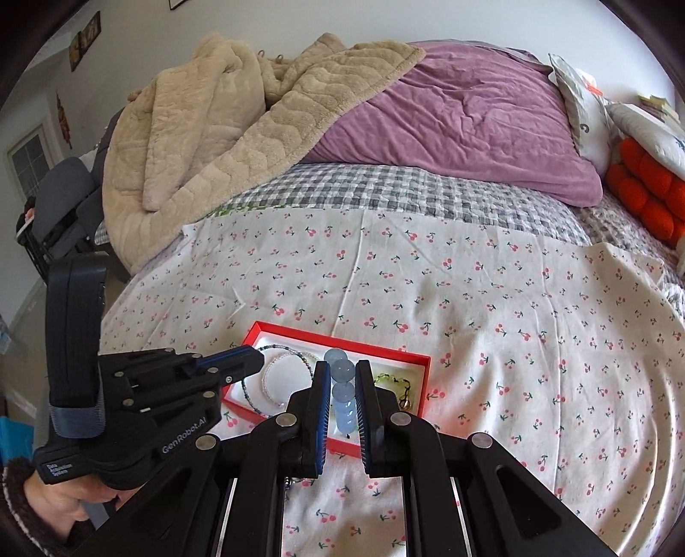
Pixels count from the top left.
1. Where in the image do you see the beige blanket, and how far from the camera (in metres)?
(x=239, y=142), 0.548 meters
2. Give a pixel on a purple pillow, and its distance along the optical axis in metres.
(x=462, y=124), 0.455 meters
